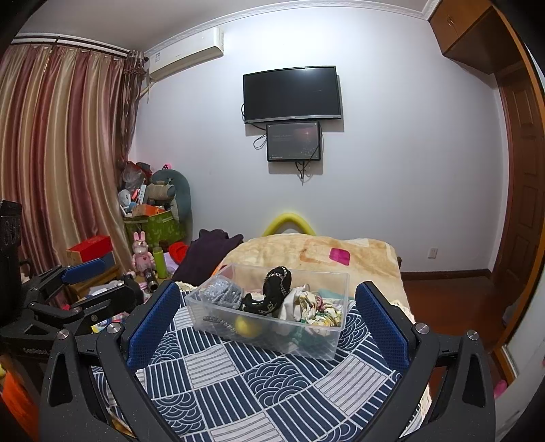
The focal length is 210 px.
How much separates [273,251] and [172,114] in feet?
5.600

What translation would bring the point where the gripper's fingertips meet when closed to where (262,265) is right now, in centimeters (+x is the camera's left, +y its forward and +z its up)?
(1.6, 65.6, -11.3)

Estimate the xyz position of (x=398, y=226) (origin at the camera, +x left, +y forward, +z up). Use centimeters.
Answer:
(-103.2, 142.0, -1.0)

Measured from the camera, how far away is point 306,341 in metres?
0.253

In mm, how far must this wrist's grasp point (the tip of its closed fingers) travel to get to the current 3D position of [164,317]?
66

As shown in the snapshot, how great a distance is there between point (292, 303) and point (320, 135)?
4.433ft

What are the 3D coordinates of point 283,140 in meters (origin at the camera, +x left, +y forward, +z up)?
(-0.120, 1.420, 0.612)

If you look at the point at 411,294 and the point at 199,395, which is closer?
the point at 199,395

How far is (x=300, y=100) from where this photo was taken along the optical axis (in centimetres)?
130.5

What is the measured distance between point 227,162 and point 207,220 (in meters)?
0.559

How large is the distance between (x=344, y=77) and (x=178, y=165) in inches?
63.57

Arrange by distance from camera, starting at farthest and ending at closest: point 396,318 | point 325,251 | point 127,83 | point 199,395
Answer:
point 127,83, point 325,251, point 199,395, point 396,318

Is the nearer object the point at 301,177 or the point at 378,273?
the point at 378,273

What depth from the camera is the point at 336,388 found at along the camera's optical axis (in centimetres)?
20.0

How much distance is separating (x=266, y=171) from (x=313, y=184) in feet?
1.218

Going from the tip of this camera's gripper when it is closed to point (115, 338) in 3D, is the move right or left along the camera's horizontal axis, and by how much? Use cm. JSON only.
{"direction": "left", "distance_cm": 6.1}

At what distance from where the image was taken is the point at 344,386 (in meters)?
0.199

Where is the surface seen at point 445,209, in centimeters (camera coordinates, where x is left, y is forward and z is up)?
(-145.9, 125.0, 13.1)

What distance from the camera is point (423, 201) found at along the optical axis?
130.2 centimetres

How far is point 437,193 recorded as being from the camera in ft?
4.079

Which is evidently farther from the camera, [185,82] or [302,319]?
[185,82]

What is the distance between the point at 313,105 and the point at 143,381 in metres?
1.618

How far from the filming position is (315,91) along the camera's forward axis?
1.256 metres

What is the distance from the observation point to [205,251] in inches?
35.12

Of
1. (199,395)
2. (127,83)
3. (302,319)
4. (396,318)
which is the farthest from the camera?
(127,83)

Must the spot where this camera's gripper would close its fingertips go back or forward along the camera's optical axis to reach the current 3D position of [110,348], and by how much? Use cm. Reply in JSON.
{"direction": "back", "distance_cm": 7.7}

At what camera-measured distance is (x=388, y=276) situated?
680mm
